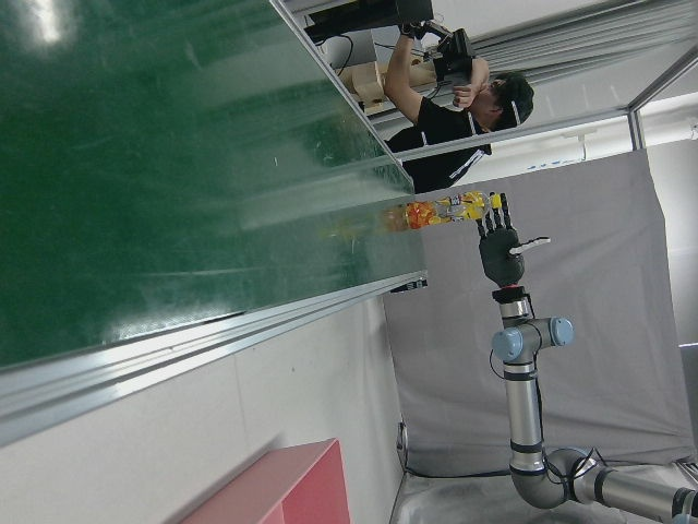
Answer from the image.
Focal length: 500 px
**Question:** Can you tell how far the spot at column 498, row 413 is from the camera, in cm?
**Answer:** About 172.1 cm.

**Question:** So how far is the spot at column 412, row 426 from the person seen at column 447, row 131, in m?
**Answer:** Looks like 1.117 m.

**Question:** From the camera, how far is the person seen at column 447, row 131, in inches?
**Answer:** The camera is 77.2 in from the person seen at column 447, row 131.

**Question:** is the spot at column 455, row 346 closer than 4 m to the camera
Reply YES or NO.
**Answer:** YES

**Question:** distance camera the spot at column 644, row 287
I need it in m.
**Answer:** Depth: 1.610 m.

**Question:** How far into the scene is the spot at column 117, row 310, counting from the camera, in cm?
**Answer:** I'd say 17.7 cm.

